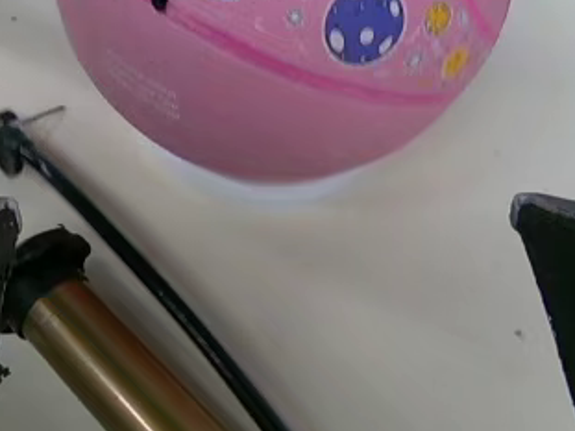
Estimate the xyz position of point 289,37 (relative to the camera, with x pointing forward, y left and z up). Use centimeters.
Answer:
(22.2, -0.1, 5.5)

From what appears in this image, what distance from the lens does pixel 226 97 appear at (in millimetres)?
233

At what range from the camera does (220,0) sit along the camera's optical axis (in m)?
0.215

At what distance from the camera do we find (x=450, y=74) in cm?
25.4

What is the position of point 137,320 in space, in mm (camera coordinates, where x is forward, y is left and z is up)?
(270, 56, -39)

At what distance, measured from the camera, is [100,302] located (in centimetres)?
24.9

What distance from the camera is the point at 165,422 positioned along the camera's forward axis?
0.228 m

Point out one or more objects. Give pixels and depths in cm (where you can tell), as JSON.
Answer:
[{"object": "needle", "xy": [43, 115]}, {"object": "thin black hose", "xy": [158, 296], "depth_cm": 26.7}]

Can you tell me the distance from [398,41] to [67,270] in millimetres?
137

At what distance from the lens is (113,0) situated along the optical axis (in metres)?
0.229

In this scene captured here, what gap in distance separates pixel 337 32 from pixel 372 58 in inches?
0.61

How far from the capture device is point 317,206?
312 mm

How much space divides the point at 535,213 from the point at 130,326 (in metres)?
0.193

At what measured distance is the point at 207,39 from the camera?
0.723ft
